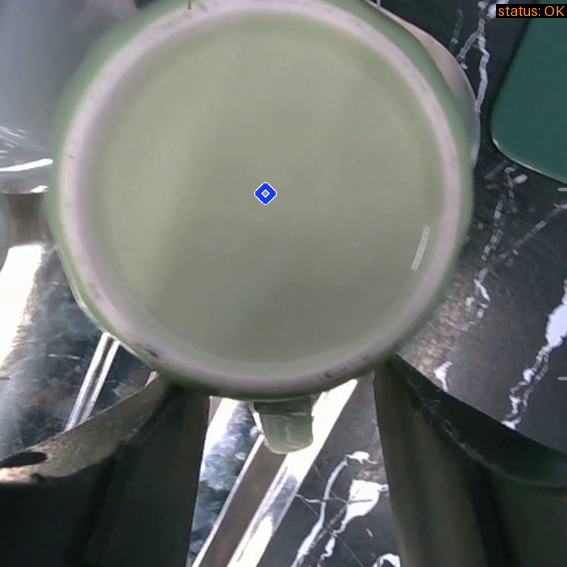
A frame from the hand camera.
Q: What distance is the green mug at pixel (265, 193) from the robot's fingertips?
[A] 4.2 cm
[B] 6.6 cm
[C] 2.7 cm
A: [B] 6.6 cm
